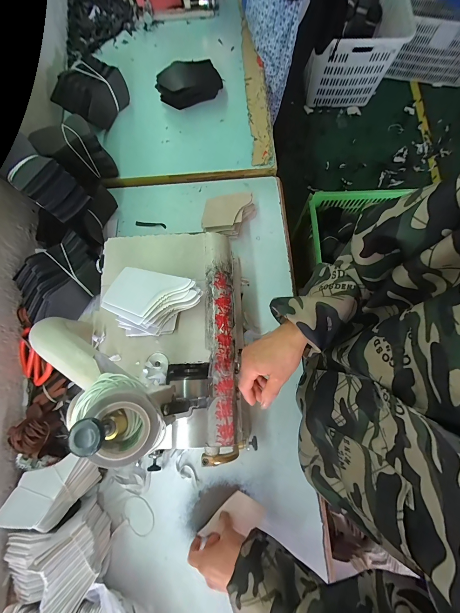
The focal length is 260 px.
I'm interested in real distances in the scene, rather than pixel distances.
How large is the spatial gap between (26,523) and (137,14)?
3.953 feet

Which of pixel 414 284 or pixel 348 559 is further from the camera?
pixel 348 559

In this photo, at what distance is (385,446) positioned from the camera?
0.281m

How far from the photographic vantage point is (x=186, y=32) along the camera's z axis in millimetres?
759

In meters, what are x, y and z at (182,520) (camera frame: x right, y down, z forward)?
(-0.086, 0.388, 0.472)

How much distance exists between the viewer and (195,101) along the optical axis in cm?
68.8

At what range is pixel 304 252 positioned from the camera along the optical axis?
136.8 centimetres

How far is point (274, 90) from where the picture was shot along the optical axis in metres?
0.771

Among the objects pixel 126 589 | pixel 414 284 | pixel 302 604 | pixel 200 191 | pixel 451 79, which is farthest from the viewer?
pixel 451 79

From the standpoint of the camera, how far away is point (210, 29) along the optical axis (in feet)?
2.517

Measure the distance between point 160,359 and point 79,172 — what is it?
485 mm

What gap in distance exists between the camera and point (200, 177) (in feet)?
2.096

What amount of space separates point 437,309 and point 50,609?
59.6 centimetres

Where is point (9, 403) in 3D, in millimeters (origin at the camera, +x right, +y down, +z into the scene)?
(-396, 174, 466)

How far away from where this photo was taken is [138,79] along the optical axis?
71.2 centimetres

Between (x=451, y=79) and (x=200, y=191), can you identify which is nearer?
(x=200, y=191)

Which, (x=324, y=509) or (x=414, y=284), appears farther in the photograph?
(x=324, y=509)

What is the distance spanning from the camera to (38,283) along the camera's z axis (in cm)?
44.6

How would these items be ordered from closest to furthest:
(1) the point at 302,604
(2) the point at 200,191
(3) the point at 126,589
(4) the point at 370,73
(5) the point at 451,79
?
(1) the point at 302,604 → (3) the point at 126,589 → (2) the point at 200,191 → (4) the point at 370,73 → (5) the point at 451,79

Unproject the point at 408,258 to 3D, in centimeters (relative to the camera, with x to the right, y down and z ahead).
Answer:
(18.8, -5.0, 27.4)

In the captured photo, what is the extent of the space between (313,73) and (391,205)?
67.76 inches

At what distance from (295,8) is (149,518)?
117.4 cm

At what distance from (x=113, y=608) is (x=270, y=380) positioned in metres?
0.411
